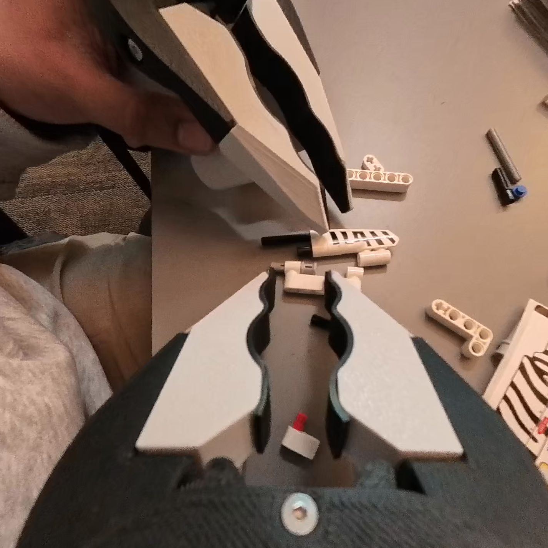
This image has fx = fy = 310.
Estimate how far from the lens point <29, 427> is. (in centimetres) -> It's 14.2 cm away.
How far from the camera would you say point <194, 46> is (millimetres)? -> About 120 mm.
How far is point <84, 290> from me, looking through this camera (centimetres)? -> It's about 24.5 cm away.
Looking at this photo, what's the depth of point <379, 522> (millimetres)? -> Approximately 44 mm.
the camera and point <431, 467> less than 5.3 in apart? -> yes
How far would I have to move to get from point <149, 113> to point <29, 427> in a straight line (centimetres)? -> Roughly 14.9 cm in a straight line.
